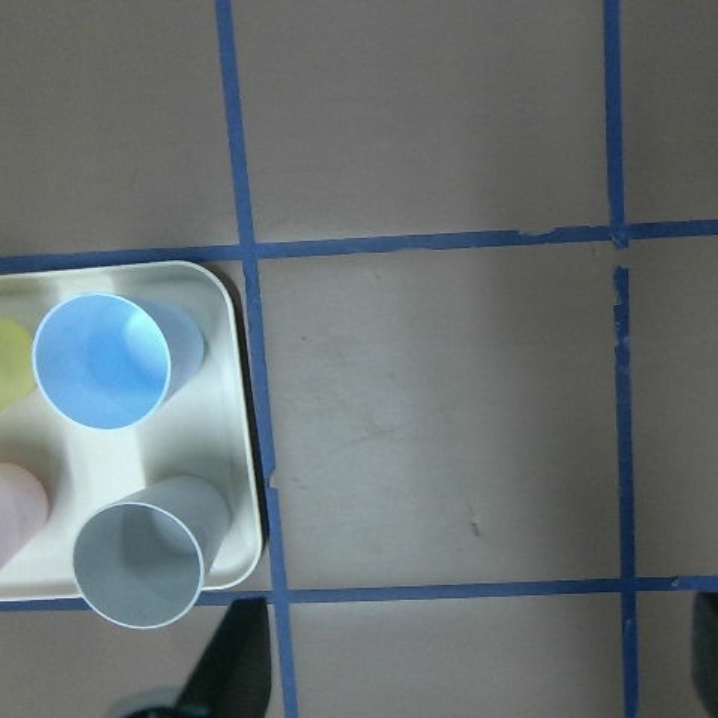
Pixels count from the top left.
The axial distance from the jaws to the cup at column 114, row 355 is 29.5 centimetres.
Compared with the fingertips, the cup at column 114, row 355 sits off to the side by 21.5 centimetres left.
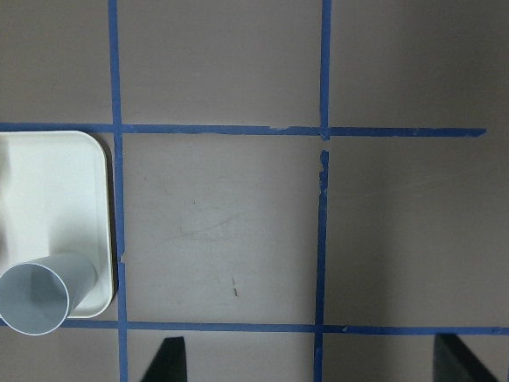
The axial distance from the jaws to the cup at column 39, row 291 is 29.3 centimetres.
Compared with the fingertips, the cup at column 39, row 291 sits off to the side by 28.5 centimetres left.
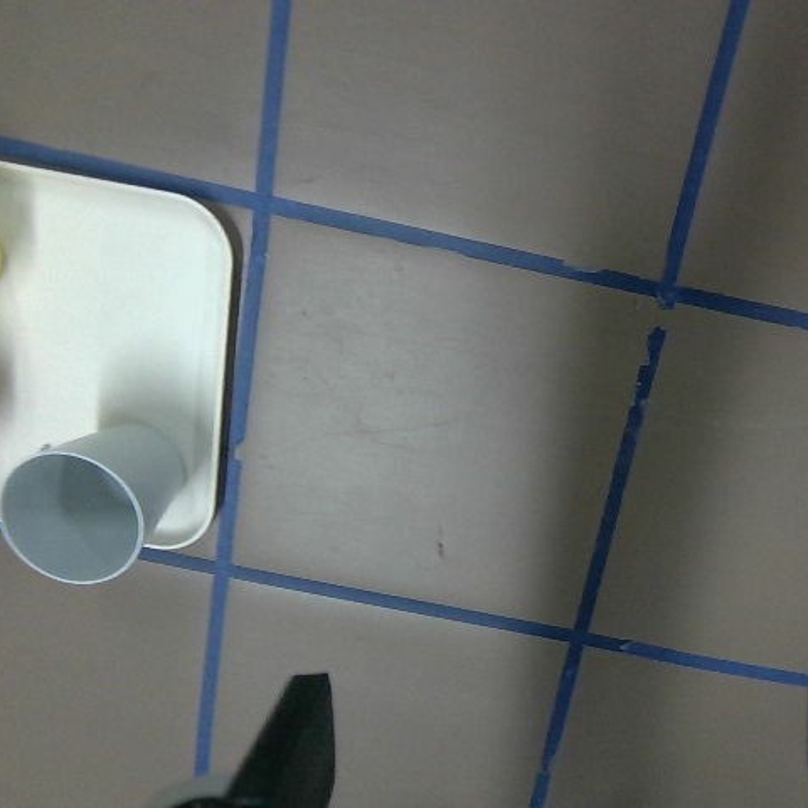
The axial distance from the jaws to the cup at column 85, row 504 is 30.6 centimetres.
Compared with the fingertips, the cup at column 85, row 504 sits off to the side by 26.9 centimetres left.
